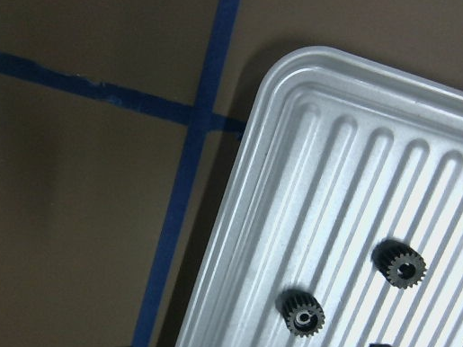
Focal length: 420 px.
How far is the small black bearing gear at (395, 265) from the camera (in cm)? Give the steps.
Actual size ≈ 2.0 cm
Edge pixels: (385, 276), (412, 249)
Size in the image = √((412 - 385)² + (276 - 249)²) = 38 px
Depth = focal length · actual size / size in the image = 420 · 2.0 / 38 = 22.1 cm
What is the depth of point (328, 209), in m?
0.224
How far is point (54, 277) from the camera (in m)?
0.232
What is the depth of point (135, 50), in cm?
20.3
